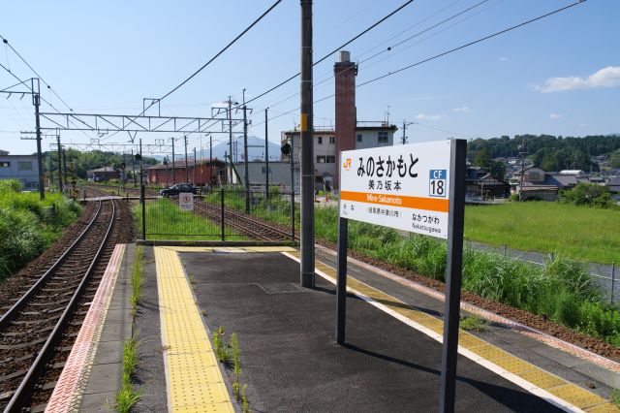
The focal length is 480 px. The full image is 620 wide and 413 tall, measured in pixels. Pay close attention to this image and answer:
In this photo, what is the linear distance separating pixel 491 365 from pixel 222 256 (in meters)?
9.09

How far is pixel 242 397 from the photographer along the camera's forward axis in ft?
16.0

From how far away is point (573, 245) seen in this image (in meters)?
24.4

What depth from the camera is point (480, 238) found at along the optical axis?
26.4 m

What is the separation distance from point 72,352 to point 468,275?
27.6 ft

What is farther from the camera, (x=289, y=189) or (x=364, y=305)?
(x=289, y=189)

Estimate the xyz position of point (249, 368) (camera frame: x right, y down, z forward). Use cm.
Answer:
(-72, 193, 578)

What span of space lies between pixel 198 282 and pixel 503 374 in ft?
21.4

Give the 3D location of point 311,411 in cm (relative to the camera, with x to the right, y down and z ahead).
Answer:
(1, 202, 478)

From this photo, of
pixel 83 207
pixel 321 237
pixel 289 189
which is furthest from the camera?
pixel 289 189

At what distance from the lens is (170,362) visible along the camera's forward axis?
5.85m

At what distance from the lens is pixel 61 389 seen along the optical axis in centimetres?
514

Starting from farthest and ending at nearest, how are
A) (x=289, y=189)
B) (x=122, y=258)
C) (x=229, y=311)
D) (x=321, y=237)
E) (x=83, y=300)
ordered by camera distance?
(x=289, y=189), (x=321, y=237), (x=122, y=258), (x=83, y=300), (x=229, y=311)

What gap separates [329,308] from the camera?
850 cm

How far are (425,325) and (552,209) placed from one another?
1802 inches

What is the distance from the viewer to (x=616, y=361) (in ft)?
21.0

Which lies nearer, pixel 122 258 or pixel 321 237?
pixel 122 258

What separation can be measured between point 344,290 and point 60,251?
13.7 meters

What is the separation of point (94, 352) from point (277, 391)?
2.58m

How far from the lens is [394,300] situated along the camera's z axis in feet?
30.3

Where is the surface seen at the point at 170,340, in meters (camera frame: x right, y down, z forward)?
(-1.89, 1.83, 6.60)

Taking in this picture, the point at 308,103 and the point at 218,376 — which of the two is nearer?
the point at 218,376

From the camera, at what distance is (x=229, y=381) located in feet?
17.6
